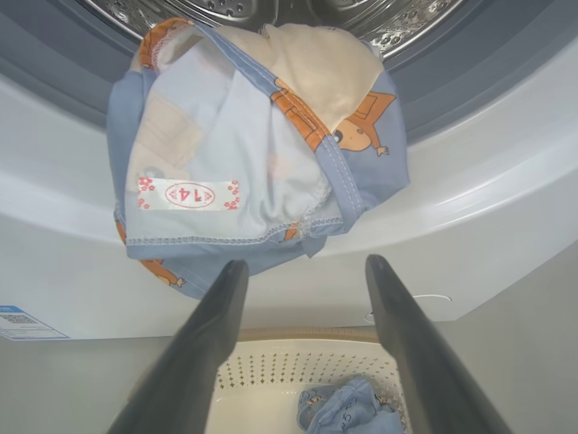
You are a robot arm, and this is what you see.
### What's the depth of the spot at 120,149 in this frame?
16.1 cm

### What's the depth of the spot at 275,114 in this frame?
16.4 cm

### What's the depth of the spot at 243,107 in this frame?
16.3 cm

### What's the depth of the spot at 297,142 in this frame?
16.1 cm

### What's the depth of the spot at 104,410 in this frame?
35.5 cm

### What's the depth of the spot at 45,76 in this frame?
14.8 cm

